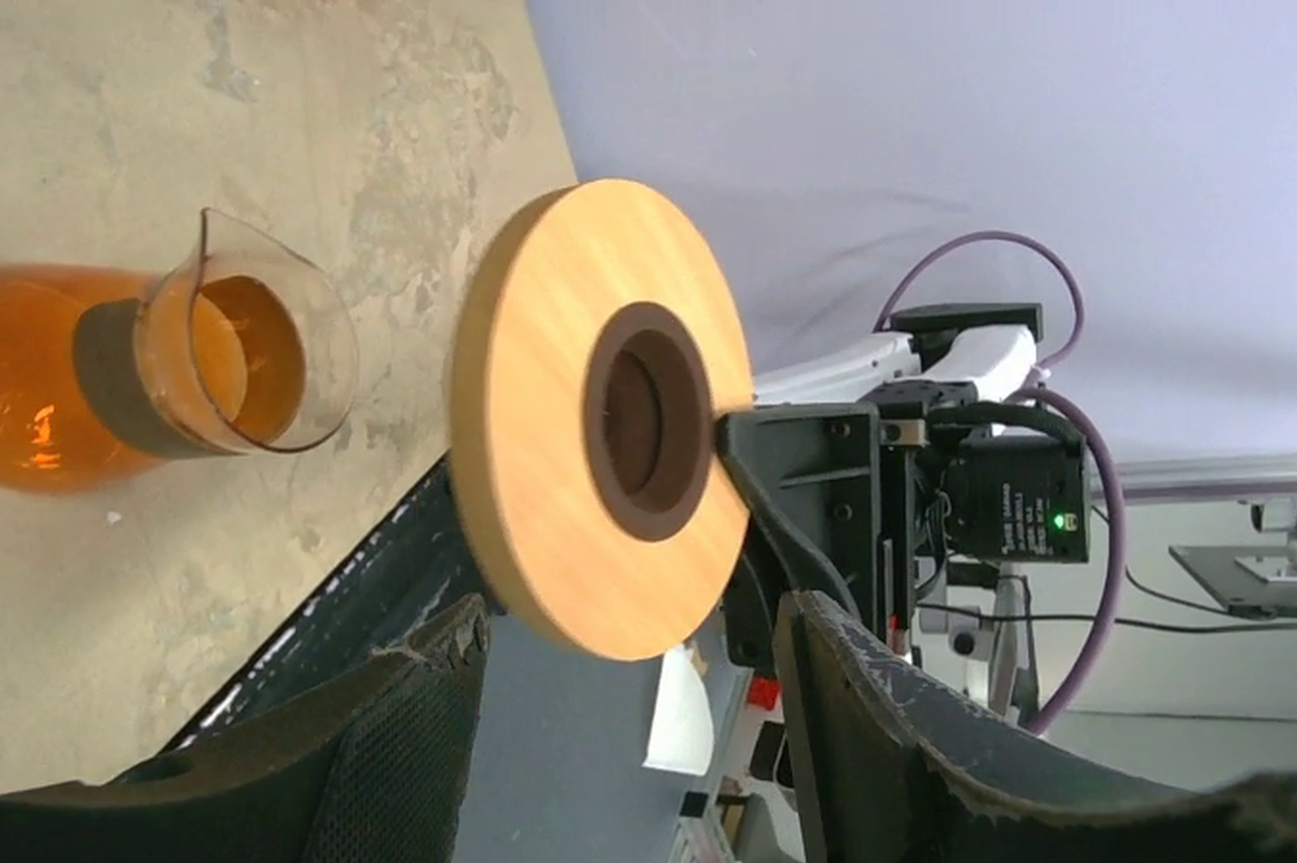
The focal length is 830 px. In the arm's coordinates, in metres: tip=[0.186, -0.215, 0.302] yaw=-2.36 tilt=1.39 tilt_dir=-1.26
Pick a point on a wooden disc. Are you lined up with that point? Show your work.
Wooden disc: at (603, 369)
Spot straight below the gripper: left of the image
Offset right in the image ≈ 0.024 m
Offset up in the image ≈ 0.057 m
Image right, in the arm's axes = (cos(yaw), sin(yaw)) = (cos(-2.36), sin(-2.36)) = (-0.710, -0.704)
Image up, in the arm's axes = (-sin(yaw), cos(yaw)) = (0.704, -0.710)
Move = offset right × image right + offset up × image up = 0.024 × (-0.710, -0.704) + 0.057 × (0.704, -0.710) = (0.023, -0.057) m
Goal = tip + move = (0.186, -0.215) + (0.023, -0.057) = (0.209, -0.272) m
Length of the move = √(0.023² + (-0.057)²) = 0.061 m
Lined up (within 0.02 m)? 0.061 ≥ 0.02, so no
